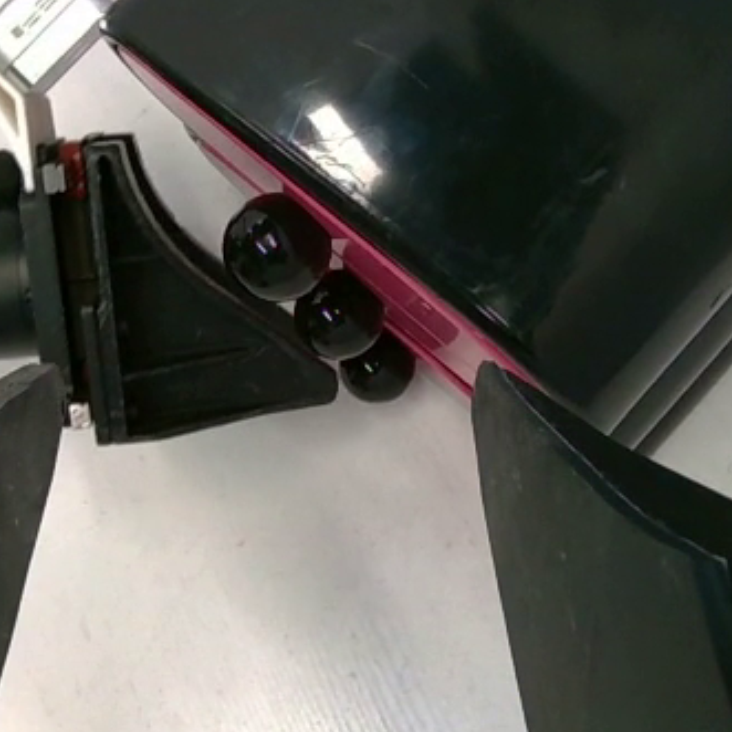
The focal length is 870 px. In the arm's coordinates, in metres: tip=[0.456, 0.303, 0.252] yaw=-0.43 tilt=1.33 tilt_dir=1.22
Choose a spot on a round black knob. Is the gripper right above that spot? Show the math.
Round black knob: at (275, 244)
Spot straight below the gripper: (463, 557)
Gap right in the picture ~ -0.023 m
Gap up in the picture ~ 0.065 m
Picture right, in the arm's axes = (cos(yaw), sin(yaw)) = (cos(-0.43), sin(-0.43)) = (0.909, -0.417)
Picture up, in the arm's axes = (-sin(yaw), cos(yaw)) = (0.417, 0.909)
Move = gap right * picture right + gap up * picture up = -0.023 * (0.909, -0.417) + 0.065 * (0.417, 0.909) = (0.006, 0.069) m
Goal = tip + move = (0.456, 0.303) + (0.006, 0.069) = (0.462, 0.372) m
Length of the move = sqrt(0.006**2 + 0.069**2) = 0.069 m
Lined up (within 0.02 m)? 0.069 >= 0.02, so no
